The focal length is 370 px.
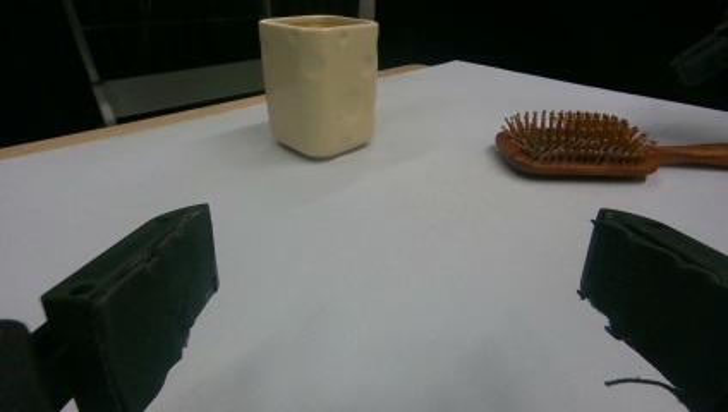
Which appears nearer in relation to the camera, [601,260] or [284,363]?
[601,260]

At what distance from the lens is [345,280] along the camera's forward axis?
0.208 meters

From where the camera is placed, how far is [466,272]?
217 mm

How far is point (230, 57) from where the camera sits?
5.624ft

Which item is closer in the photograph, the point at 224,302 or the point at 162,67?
the point at 224,302

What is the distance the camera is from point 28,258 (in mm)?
217

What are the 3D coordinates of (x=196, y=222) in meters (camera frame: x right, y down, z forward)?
(-0.037, 0.004, 0.084)

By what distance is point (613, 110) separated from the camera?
48.5cm

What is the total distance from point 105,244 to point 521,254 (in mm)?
258

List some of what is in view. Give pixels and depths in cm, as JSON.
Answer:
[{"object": "cup", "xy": [320, 81], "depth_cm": 29.5}]

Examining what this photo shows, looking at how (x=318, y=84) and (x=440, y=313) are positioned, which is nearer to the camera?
(x=440, y=313)

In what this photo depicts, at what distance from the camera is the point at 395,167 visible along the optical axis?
13.03 inches

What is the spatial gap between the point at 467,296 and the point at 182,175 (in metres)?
0.243

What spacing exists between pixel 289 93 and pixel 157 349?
273mm

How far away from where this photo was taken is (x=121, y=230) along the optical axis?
0.242 m

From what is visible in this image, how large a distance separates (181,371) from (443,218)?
0.181m

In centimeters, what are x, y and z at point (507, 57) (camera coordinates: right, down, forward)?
(47.2, -48.2, 120.4)

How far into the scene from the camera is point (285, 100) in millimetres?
320
